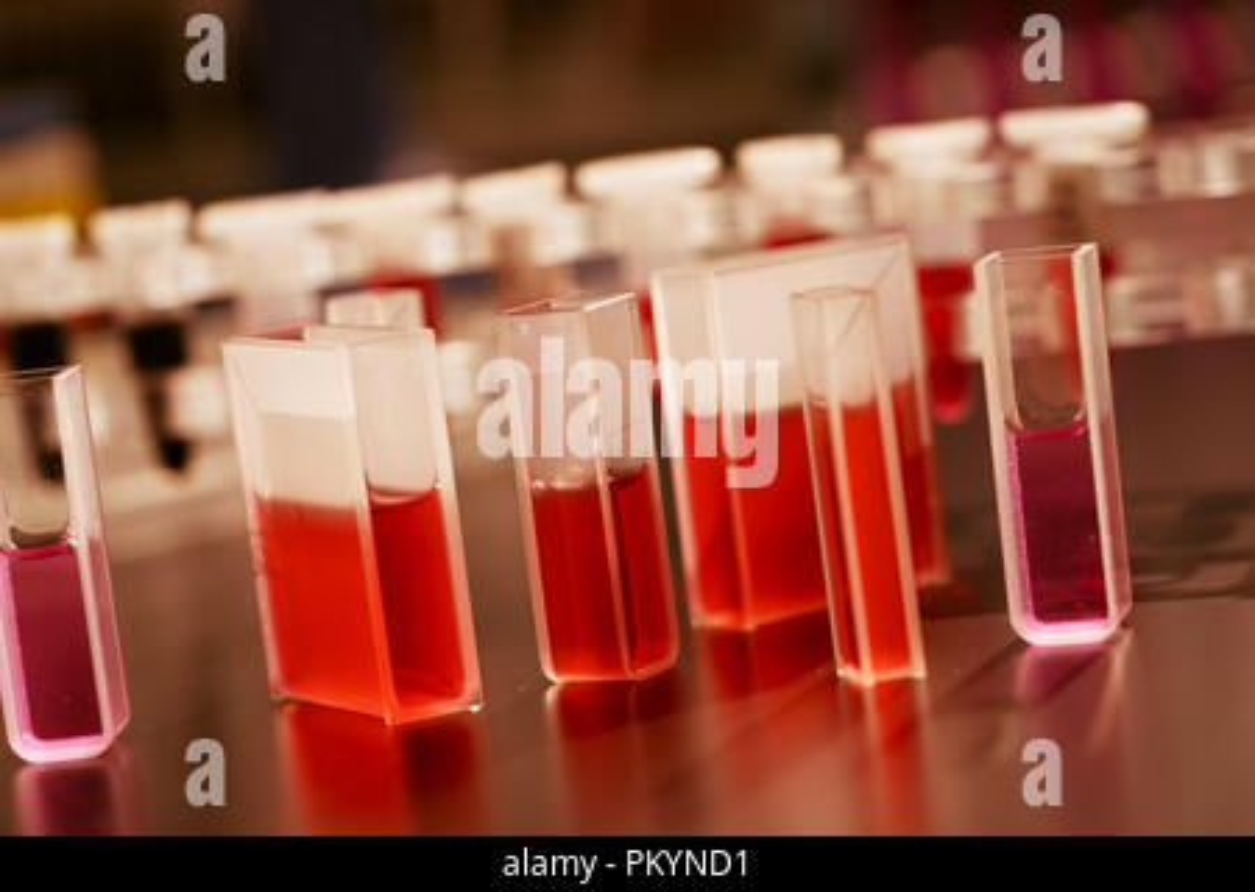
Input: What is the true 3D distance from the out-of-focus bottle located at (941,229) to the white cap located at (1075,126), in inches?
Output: 1.8 in
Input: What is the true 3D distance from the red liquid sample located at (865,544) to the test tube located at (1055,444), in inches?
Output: 0.9 in
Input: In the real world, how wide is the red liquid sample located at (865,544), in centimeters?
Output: 0.7 cm
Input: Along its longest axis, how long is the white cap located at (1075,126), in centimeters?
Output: 2.3 cm
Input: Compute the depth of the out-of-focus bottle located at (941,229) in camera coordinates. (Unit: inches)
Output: 17.9 in
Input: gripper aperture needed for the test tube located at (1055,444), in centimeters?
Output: 1.3 cm
